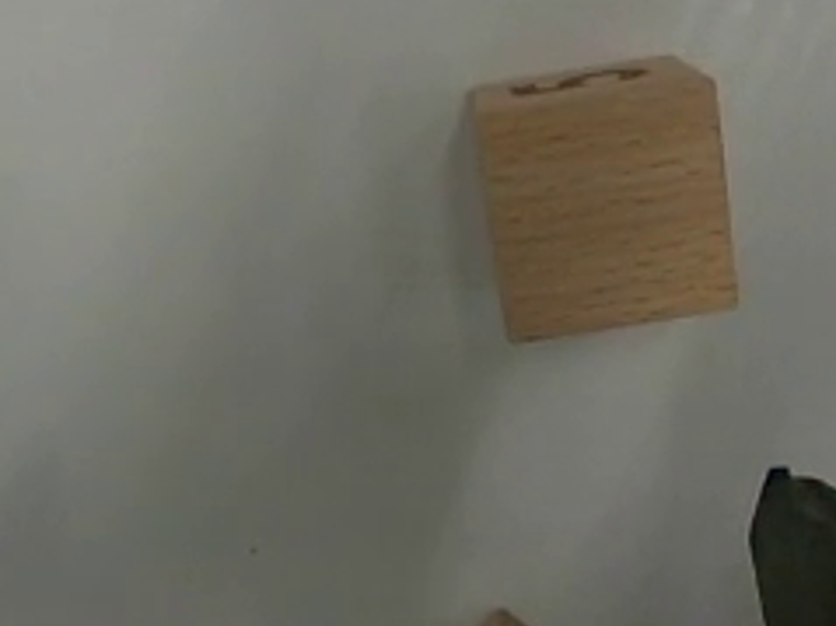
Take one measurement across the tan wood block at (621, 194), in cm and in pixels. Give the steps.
True size: about 3.0 cm
Edge pixels: (487, 215), (726, 178)
Size in the image = sqrt((726 - 487)^2 + (215 - 178)^2) = 242 px
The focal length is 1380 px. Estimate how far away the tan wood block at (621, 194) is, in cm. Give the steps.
Distance from the camera = focal length * true size / size in the image = 1380 * 3.0 / 242 = 17.1 cm
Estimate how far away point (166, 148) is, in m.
0.196
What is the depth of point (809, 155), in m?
0.196
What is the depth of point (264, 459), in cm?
21.1
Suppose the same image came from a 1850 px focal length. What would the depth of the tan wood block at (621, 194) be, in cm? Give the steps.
Distance from the camera = focal length * true size / size in the image = 1850 * 3.0 / 242 = 22.9 cm
